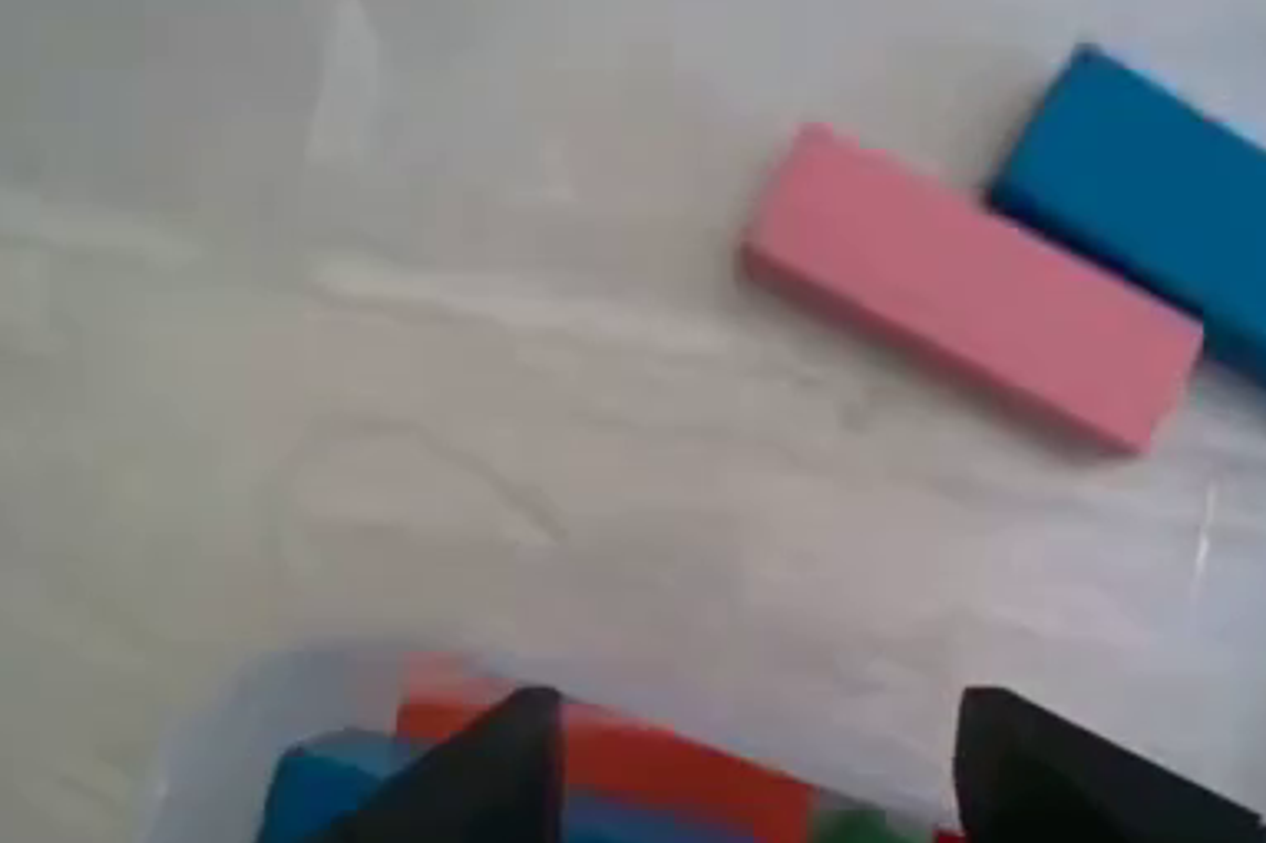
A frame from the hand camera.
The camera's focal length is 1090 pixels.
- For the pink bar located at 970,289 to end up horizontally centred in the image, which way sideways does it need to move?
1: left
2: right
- 1
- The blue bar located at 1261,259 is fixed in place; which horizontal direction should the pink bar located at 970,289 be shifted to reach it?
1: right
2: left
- 1
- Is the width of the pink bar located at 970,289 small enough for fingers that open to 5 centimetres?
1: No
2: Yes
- 2
